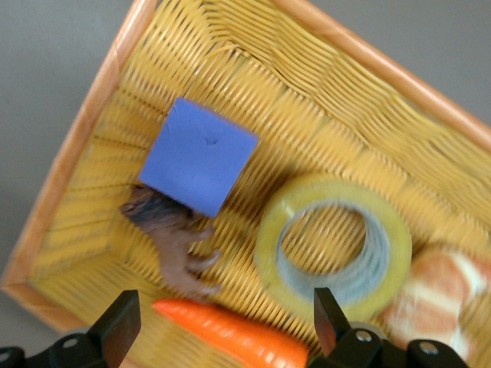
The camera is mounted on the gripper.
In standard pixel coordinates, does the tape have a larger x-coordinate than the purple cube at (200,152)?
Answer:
yes
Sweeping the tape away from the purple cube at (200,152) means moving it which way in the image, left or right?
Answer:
right
